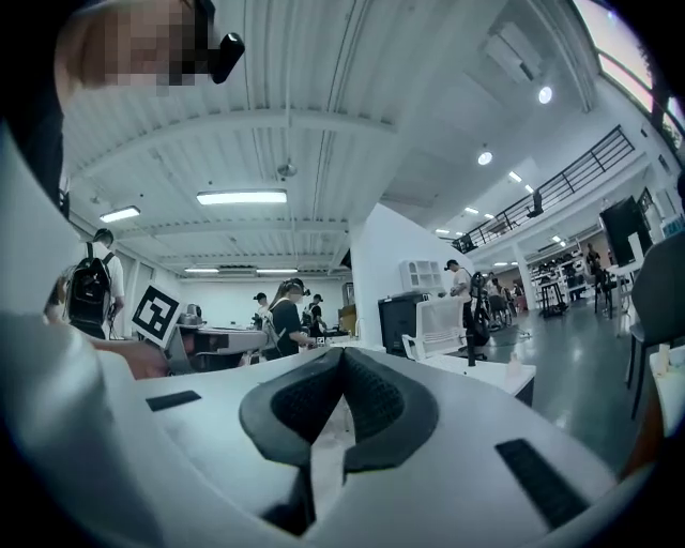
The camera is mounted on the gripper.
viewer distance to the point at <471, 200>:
5.273 meters.
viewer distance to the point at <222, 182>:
1.759 meters.
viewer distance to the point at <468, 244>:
5.944 meters.
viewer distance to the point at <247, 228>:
2.709 meters.
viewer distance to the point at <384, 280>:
3.346 meters.
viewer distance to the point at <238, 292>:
4.658 meters.
